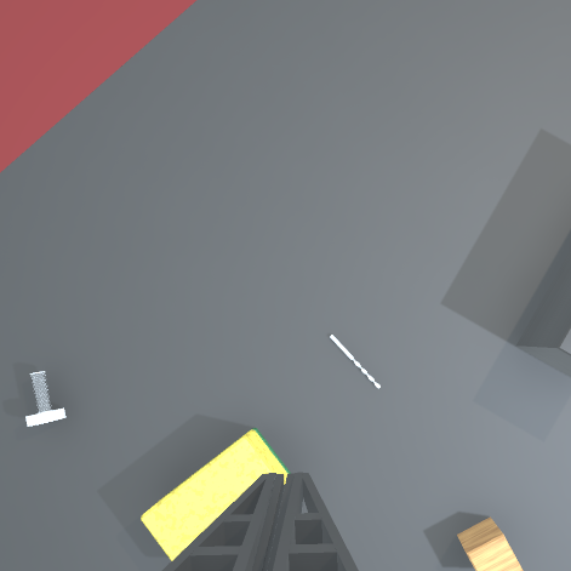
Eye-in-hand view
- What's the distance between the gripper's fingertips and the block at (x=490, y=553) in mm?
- ~232 mm.
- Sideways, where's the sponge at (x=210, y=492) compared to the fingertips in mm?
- 74 mm to the left.
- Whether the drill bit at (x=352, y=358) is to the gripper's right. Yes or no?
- Yes.
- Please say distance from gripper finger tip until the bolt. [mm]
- ~284 mm.
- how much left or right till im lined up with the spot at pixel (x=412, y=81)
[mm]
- 74 mm to the right.
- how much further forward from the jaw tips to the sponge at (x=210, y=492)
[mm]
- ~146 mm.
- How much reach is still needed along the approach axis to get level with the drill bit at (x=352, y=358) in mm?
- ~196 mm.
